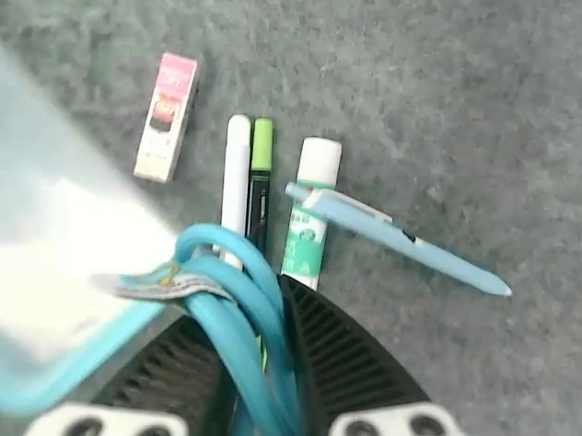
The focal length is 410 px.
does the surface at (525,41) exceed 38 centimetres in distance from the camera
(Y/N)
N.
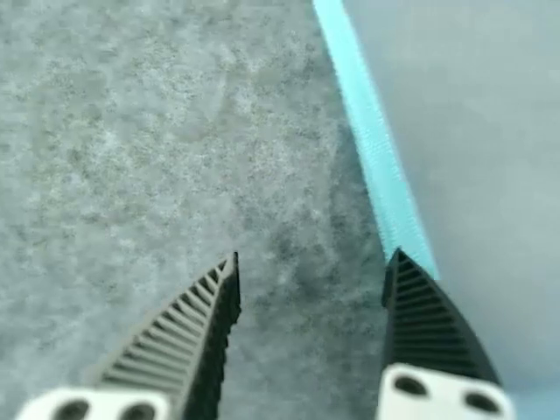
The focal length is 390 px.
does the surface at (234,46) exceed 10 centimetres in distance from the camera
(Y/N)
Y.
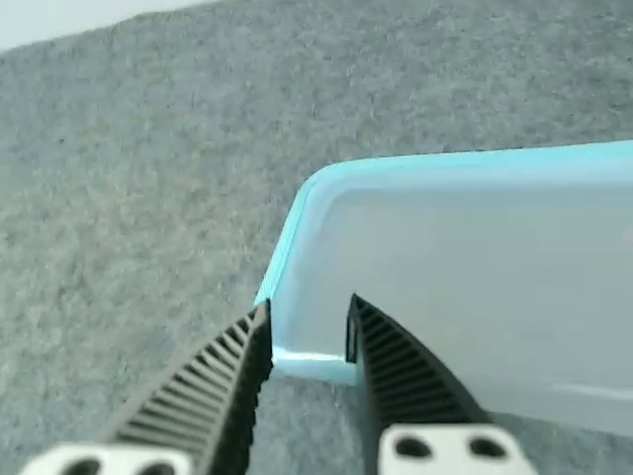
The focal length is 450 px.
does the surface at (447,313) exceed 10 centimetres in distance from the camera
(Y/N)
Y.
